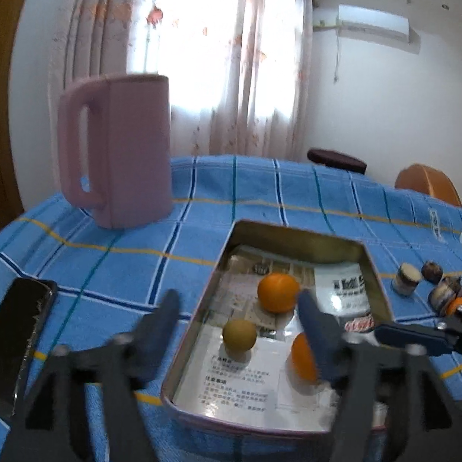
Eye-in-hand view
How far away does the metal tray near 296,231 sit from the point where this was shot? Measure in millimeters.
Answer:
approx. 239 millimeters
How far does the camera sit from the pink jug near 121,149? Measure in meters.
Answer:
approx. 0.244 meters
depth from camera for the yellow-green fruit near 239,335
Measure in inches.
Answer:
approx. 5.7 inches
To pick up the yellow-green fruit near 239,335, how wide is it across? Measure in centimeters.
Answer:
approx. 2.4 centimeters
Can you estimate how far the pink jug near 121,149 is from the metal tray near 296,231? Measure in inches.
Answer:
approx. 9.2 inches
